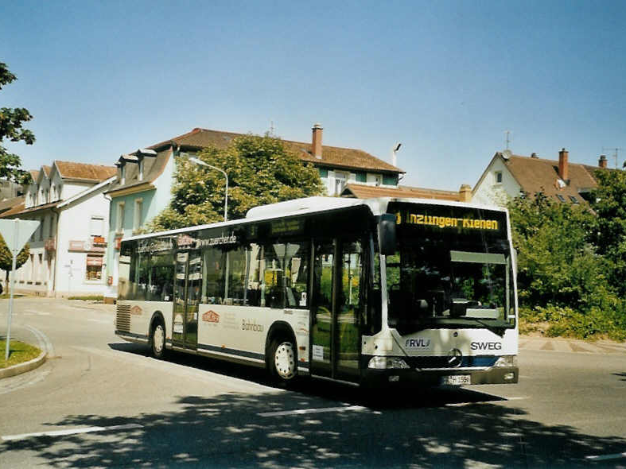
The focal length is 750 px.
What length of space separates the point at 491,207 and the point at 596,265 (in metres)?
16.4

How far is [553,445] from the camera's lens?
755 cm

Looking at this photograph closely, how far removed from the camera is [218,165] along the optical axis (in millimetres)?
38131

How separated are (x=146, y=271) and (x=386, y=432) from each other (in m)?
10.7

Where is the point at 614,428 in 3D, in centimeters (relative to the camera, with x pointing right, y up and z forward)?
(346, -223, 865)

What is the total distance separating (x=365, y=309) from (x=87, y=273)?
50892 mm

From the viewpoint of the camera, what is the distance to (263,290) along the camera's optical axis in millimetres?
12691

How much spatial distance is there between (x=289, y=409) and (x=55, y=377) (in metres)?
5.16

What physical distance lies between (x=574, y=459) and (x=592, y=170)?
897 inches

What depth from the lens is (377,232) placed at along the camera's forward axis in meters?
9.99

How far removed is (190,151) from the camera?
48.2 m

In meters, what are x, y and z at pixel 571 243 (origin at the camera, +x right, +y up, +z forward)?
(8.95, -0.32, 26.11)

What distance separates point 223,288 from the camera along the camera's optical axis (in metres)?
14.1

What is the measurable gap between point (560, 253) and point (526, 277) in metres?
1.45

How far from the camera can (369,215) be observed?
10.2m

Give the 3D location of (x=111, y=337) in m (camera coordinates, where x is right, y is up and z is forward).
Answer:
(-6.07, -3.11, 22.69)

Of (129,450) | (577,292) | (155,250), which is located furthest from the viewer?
(577,292)

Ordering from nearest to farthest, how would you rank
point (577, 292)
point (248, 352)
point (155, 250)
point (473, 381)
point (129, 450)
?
1. point (129, 450)
2. point (473, 381)
3. point (248, 352)
4. point (155, 250)
5. point (577, 292)

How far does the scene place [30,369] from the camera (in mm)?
13606

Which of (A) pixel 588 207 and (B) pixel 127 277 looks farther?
(A) pixel 588 207

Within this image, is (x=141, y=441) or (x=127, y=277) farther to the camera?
(x=127, y=277)

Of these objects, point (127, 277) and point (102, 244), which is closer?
point (127, 277)

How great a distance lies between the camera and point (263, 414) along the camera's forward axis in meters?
9.10
